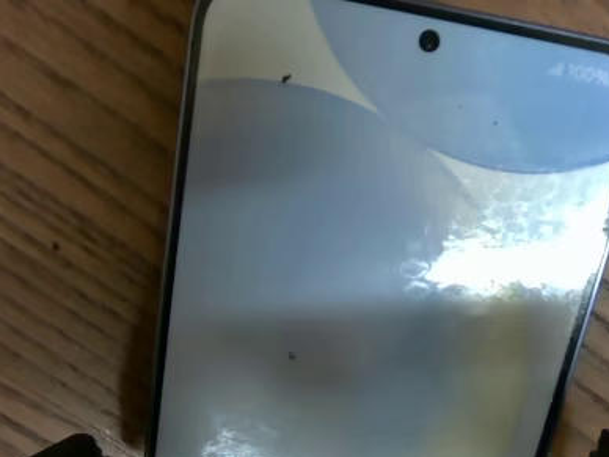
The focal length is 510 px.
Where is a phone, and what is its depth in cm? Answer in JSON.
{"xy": [412, 134], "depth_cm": 8.4}
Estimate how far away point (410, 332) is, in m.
0.092
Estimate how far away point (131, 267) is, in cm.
9.8
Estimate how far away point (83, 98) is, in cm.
9.1
